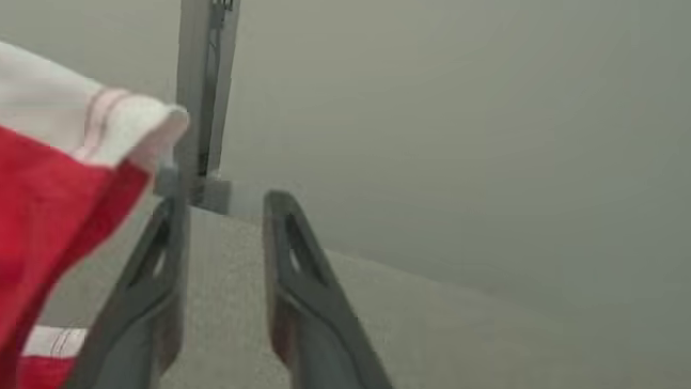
Report the depth value at the surface at (253, 58).
Answer:
Approximately 630 millimeters
If I'm looking through this camera, how far away is the surface at (534, 36)?
Answer:
Approximately 566 millimeters
Determine whether the surface at (408, 383) is located at a distance greater than 230 millimeters from the camera. (yes/no)
Answer:
Yes
distance camera the surface at (350, 187)
Answer:
Approximately 671 millimeters
Where along the depth axis is the surface at (540, 4), counting from the camera?
Answer:
Approximately 554 millimeters
Tell me if the surface at (329, 186) is beyond 2000 millimeters from the camera. (yes/no)
Answer:
No
Depth of the surface at (240, 327) from the viewer?
Answer:
Approximately 384 millimeters
What is the direct line distance between the surface at (350, 187) and the surface at (540, 4)?
Answer:
Approximately 279 millimeters
